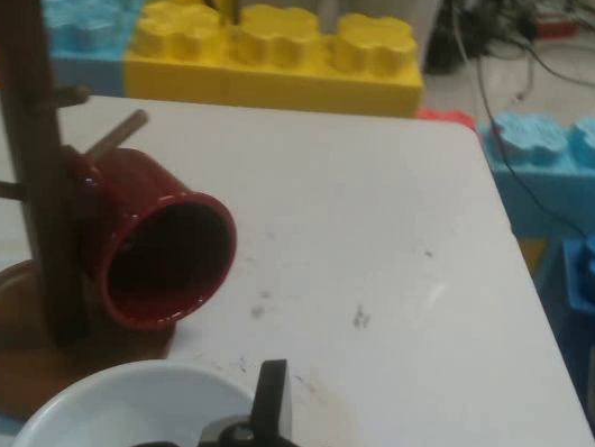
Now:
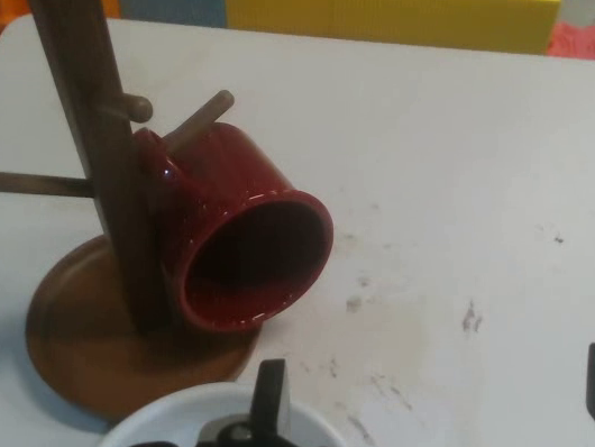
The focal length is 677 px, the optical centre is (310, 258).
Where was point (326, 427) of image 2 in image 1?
[239, 388]
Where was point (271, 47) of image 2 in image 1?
[170, 112]
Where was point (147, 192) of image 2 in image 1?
[71, 197]
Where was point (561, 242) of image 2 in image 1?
[431, 256]
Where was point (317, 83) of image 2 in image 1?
[213, 139]
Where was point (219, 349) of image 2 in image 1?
[136, 352]
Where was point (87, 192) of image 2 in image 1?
[19, 194]
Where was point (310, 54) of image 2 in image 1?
[206, 117]
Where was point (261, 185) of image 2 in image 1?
[171, 188]
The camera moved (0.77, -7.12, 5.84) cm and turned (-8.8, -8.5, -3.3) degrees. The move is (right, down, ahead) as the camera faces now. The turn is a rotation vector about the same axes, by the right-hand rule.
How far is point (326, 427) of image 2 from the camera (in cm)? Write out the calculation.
Same point in image 1: (239, 388)
Lens distortion: small
With the camera's turn undone = (239, 388) rotated by (8.8, 8.5, 3.3) degrees = (336, 281)
Parallax in y = 281 - 427 = -146 px
Pixels from centre = 281 - 258 = 23 px
Depth = (focal length · move down - pixels from centre · move ahead) / parallax = (677 · (-7.12) - 23 · 5.84) / (-146) = (-4820.24 - 134.32) / (-146) = -4954.56 / (-146) = 33.9 cm
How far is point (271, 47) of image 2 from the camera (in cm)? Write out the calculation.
Same point in image 1: (170, 112)
Lens distortion: small
With the camera's turn undone = (170, 112) rotated by (8.8, 8.5, 3.3) degrees = (280, -3)
Parallax in y = -3 - 47 = -50 px
Pixels from centre = -3 - 258 = -261 px
Depth = (focal length · move down - pixels from centre · move ahead) / parallax = (677 · (-7.12) - (-261) · 5.84) / (-50) = (-4820.24 - (-1524.24)) / (-50) = -3296 / (-50) = 65.9 cm
